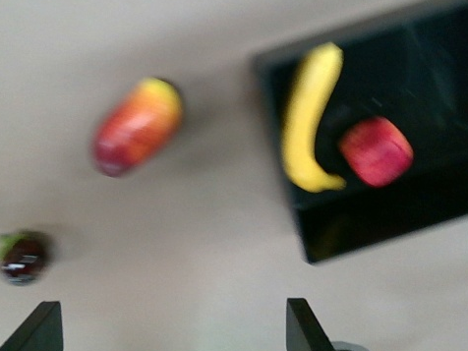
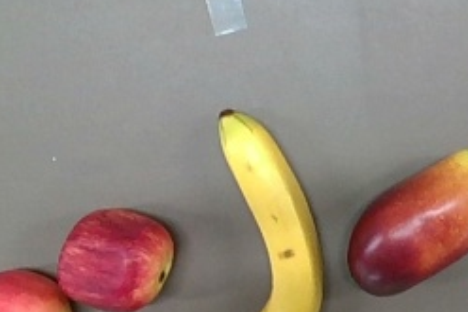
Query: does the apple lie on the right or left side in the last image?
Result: left
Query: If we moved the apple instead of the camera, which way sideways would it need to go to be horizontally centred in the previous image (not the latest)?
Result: left
